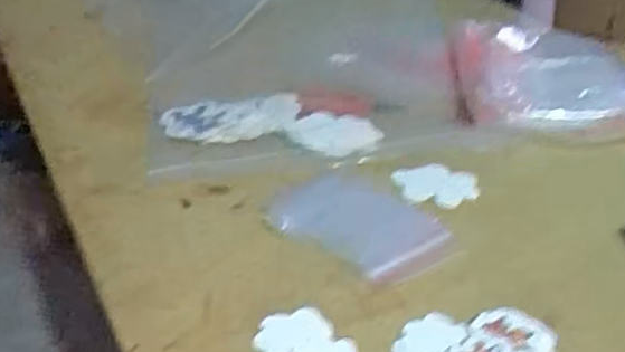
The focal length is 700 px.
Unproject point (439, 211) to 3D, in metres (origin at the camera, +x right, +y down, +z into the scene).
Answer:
(0.090, 0.025, 0.490)

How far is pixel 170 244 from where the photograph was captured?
0.466 m

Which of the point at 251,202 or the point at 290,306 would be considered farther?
the point at 251,202

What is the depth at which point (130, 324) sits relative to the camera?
0.401 meters

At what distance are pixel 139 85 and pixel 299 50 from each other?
0.628ft

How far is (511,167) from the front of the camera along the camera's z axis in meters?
0.538

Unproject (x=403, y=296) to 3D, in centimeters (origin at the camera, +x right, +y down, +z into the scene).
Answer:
(5.4, 7.2, 41.5)

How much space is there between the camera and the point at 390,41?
0.700 m

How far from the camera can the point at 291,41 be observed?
28.32 inches

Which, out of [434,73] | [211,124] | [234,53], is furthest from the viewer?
[234,53]

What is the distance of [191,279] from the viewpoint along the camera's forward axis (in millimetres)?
436

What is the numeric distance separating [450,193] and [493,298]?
11.6 centimetres

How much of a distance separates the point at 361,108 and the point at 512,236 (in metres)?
0.205

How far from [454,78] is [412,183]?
6.36 inches

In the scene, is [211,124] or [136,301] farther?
[211,124]

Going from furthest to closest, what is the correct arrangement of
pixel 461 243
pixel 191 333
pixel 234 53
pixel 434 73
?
pixel 234 53, pixel 434 73, pixel 461 243, pixel 191 333

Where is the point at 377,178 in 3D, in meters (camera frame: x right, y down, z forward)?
(0.049, 0.002, 0.528)

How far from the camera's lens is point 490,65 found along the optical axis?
24.90 inches

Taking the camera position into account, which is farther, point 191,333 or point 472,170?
point 472,170

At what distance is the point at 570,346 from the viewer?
1.221 ft

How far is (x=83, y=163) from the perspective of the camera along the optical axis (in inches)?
22.26

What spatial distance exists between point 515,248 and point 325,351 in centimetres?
15.5

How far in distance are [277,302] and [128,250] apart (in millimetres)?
109
